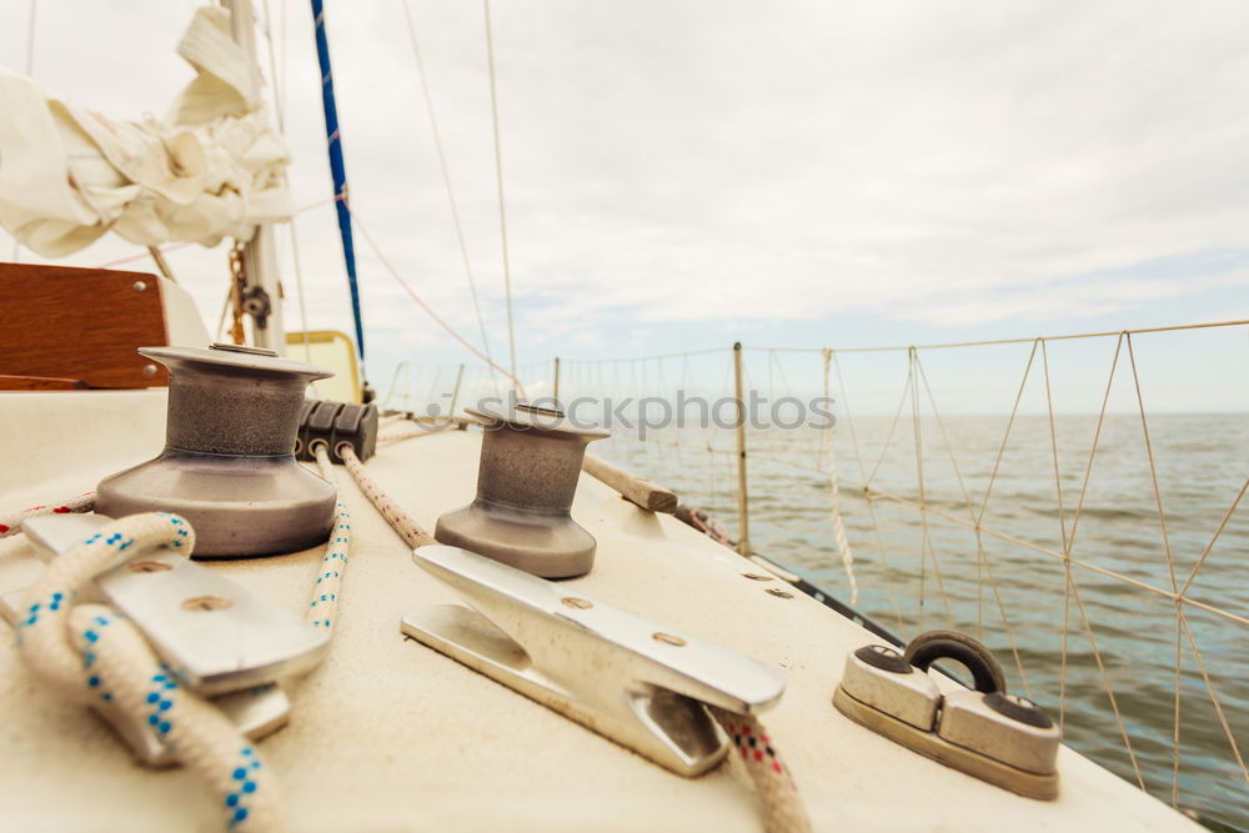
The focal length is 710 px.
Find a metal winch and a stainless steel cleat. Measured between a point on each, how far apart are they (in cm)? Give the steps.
Metal winch: pixel (231, 455), depth: about 46.6 cm
Stainless steel cleat: pixel (590, 658), depth: about 32.8 cm
Offset across the image: about 25.6 cm
Depth offset = 46.6 - 32.8 = 13.8 cm
Straight-line distance = sqrt(offset across the image^2 + depth offset^2) = sqrt(25.6^2 + 13.8^2) = 29.1 cm
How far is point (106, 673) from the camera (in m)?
0.247
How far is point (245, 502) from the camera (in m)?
0.452
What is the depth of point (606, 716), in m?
0.319
